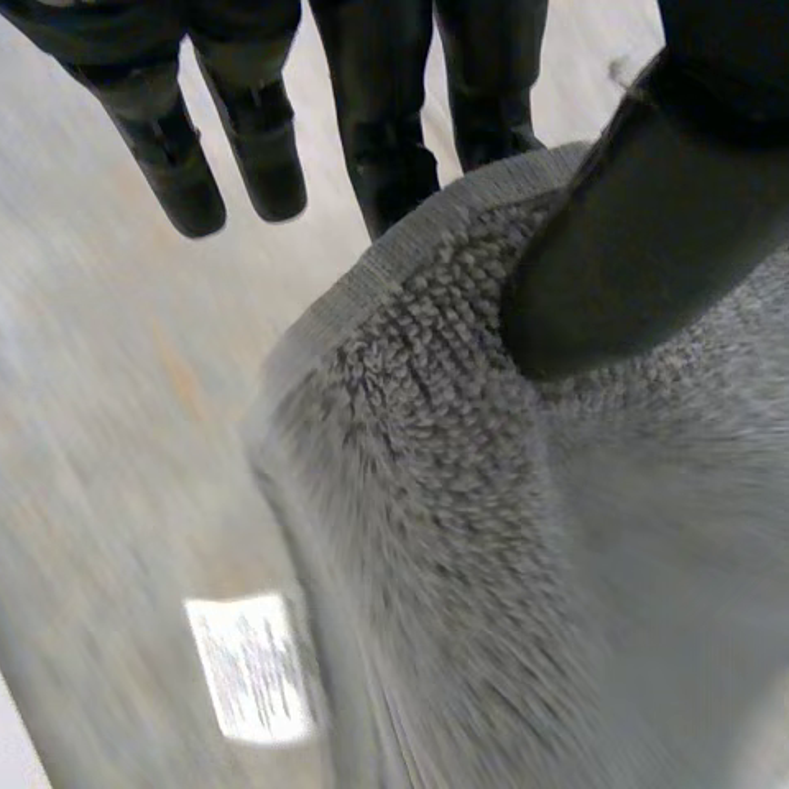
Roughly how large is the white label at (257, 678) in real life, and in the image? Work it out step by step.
Actual size: about 12.2 cm
Endpoints: (236, 601), (277, 746)
Size in the image = sqrt((277 - 236)^2 + (746 - 601)^2) = 151 px
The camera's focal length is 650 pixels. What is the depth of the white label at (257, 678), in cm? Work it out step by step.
Distance from the camera = focal length * actual size / size in the image = 650 * 12.2 / 151 = 52.5 cm
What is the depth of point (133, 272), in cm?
59.3
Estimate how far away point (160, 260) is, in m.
0.60
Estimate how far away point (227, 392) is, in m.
0.58
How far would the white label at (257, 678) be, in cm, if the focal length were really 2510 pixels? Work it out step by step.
Distance from the camera = focal length * actual size / size in the image = 2510 * 12.2 / 151 = 202.8 cm
